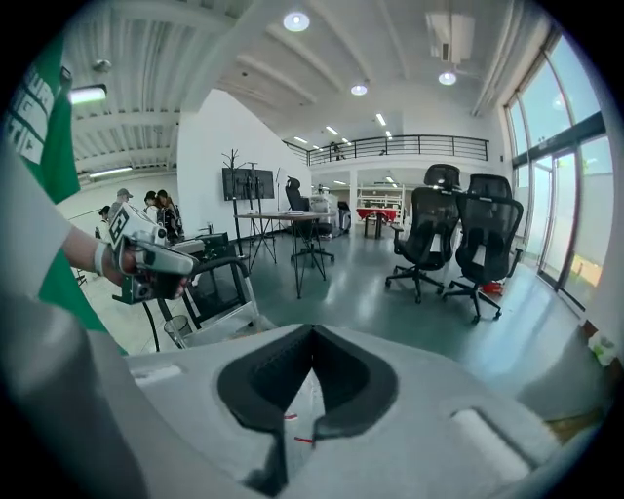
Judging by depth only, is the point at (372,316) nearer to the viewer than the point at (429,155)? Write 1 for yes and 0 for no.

1

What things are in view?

There are office chairs, a table, a dark wall screen, a balcony railing, ceiling lights, tall windows, a green banner and some people.

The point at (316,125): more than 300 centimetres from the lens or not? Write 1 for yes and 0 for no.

1

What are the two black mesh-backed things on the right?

Office chairs

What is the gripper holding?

The gripper in front isn't holding anything.

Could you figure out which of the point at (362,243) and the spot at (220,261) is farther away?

The point at (362,243)

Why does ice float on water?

Ice floats because it is less dense than liquid water.

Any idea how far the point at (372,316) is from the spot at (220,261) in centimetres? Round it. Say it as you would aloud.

One hundred fourteen centimetres

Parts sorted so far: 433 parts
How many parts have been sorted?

433 parts have been sorted so far.

